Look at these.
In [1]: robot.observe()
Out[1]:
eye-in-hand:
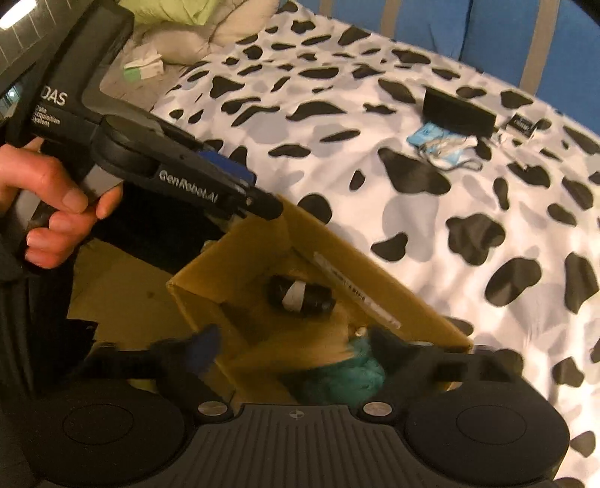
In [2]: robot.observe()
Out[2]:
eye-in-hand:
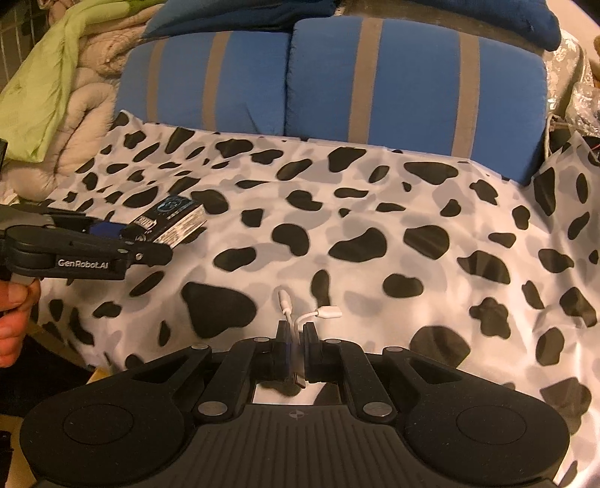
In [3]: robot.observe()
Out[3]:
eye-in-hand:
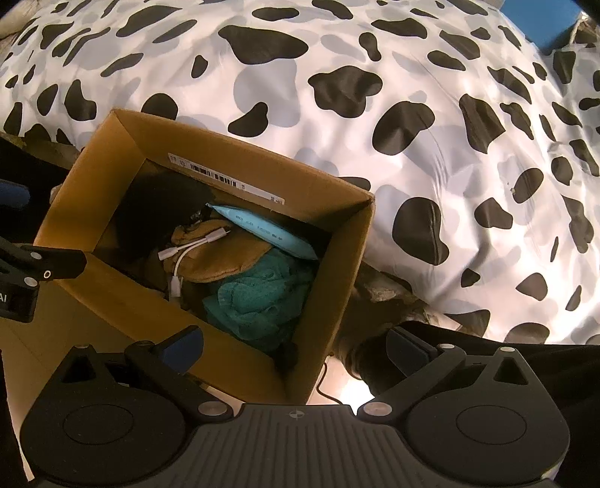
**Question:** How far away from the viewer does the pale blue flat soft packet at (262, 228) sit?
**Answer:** 26.4 centimeters

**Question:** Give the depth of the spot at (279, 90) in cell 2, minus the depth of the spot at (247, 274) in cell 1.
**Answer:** 23.0 centimeters

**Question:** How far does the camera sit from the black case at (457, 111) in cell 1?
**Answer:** 31.3 centimeters

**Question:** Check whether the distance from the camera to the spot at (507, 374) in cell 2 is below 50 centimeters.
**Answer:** yes

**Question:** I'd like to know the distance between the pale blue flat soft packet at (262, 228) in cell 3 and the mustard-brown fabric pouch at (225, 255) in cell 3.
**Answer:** 4.4 centimeters

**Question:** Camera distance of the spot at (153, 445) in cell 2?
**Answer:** 4.1 centimeters

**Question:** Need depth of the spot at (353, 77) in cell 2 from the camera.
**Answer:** 48.2 centimeters

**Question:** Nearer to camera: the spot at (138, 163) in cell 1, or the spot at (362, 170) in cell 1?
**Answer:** the spot at (138, 163) in cell 1

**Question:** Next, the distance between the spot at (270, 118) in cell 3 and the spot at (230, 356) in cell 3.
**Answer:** 20.9 centimeters

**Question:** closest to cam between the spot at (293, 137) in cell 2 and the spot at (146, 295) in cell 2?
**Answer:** the spot at (146, 295) in cell 2

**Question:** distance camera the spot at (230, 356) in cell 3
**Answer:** 20.9 centimeters

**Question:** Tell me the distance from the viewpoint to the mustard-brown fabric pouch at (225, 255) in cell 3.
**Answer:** 26.2 centimeters

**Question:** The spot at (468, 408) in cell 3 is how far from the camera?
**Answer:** 5.1 centimeters

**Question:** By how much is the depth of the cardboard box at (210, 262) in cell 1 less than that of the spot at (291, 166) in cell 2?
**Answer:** 25.9 centimeters

